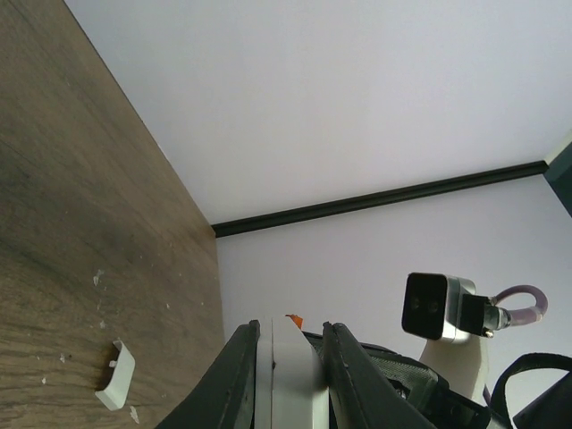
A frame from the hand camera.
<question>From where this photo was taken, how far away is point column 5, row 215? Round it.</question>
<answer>25cm.</answer>
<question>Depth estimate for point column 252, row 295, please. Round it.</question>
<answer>88cm.</answer>
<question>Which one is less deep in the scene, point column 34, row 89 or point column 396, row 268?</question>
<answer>Point column 34, row 89.</answer>
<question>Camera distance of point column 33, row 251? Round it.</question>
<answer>27cm.</answer>
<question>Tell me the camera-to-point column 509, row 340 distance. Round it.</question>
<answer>78cm.</answer>
